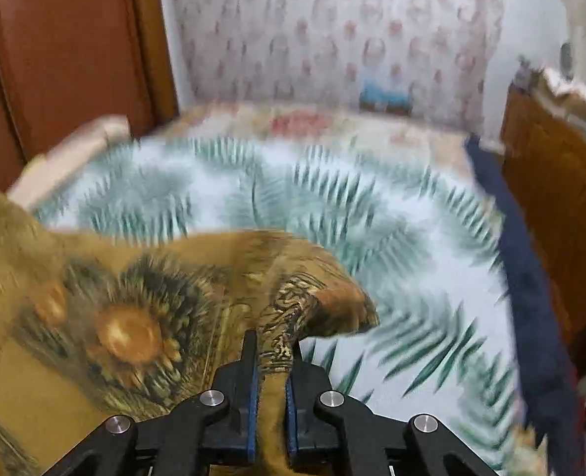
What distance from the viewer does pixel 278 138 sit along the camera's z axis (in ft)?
3.664

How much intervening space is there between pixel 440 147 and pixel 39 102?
1.501 m

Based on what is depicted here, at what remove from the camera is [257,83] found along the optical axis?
2.009m

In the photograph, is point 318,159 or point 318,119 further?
point 318,119

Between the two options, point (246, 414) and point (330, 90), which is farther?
point (330, 90)

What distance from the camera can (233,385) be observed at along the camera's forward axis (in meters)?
0.082

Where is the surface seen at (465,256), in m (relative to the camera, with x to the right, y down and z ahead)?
(0.138, 0.012, 0.216)

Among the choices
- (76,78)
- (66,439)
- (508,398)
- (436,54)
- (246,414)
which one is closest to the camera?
(246,414)

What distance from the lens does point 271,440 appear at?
0.242ft

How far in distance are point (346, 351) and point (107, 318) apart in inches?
5.67

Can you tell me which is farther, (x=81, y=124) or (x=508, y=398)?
(x=81, y=124)

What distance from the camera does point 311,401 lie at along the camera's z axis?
0.255ft

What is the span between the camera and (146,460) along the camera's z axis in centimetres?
5.5

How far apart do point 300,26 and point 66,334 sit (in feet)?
6.979

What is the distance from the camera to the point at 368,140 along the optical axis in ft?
3.631

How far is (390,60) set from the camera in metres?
1.676

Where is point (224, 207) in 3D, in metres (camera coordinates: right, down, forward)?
(-0.065, -0.029, 0.287)

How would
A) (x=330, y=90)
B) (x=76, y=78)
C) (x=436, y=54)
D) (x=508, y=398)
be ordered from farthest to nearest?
1. (x=330, y=90)
2. (x=436, y=54)
3. (x=76, y=78)
4. (x=508, y=398)

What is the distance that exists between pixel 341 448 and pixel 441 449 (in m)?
0.025

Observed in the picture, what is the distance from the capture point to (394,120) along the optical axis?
1.309m

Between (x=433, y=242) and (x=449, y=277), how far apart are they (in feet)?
0.129

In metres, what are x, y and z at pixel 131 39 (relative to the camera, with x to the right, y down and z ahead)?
(-0.707, -0.930, 1.039)

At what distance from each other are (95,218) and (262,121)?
1.108 meters
